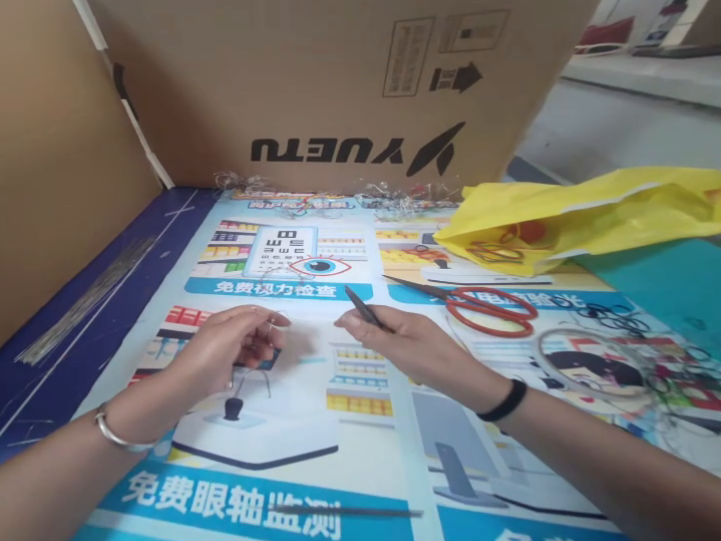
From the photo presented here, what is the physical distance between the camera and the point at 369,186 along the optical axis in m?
0.572

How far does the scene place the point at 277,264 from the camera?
0.452m

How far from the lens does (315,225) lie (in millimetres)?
548

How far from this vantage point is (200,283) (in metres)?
0.404

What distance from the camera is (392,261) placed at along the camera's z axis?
19.12 inches

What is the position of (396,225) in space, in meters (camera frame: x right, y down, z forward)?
(0.055, -0.101, 0.570)

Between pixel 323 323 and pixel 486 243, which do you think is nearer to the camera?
pixel 323 323

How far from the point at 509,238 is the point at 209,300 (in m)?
0.436

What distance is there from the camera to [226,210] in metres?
0.573

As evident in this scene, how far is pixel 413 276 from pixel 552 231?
209mm

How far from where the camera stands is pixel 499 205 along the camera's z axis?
493mm

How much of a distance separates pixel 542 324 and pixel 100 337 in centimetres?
49.4

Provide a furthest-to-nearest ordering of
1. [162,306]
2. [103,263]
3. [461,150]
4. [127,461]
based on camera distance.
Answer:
[461,150] → [103,263] → [162,306] → [127,461]

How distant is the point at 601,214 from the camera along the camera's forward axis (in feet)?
1.527

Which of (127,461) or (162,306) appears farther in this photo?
(162,306)

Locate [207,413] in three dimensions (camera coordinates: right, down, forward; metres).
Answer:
(-0.137, 0.175, 0.269)

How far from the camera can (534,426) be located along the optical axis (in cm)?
26.1

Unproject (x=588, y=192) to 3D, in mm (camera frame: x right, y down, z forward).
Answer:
(248, -120, 457)

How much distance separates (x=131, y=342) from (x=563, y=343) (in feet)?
1.496

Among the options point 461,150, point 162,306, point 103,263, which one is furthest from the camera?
point 461,150

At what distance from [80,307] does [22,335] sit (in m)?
0.075

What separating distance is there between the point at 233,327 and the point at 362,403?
150mm
